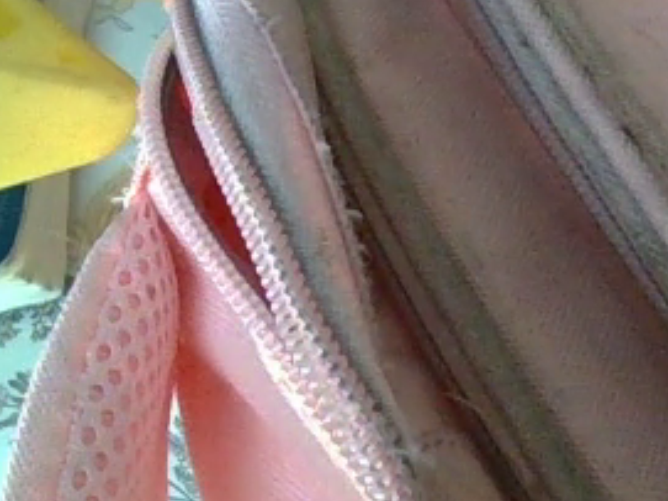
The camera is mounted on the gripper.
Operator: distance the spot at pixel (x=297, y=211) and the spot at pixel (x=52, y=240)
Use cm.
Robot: 21.6 cm
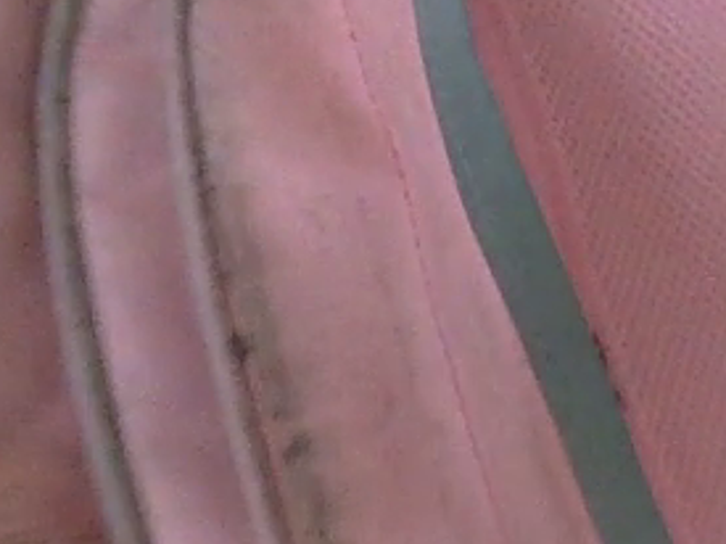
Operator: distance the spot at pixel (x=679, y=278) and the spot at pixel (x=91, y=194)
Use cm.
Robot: 9.4 cm
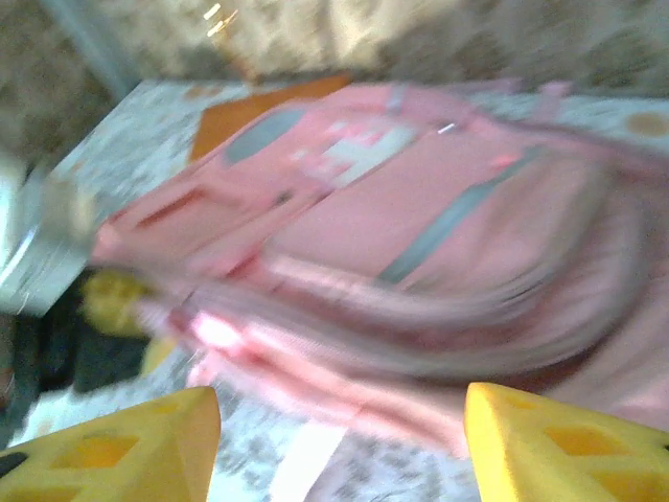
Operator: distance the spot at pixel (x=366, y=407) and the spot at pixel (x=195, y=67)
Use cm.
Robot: 68.6 cm
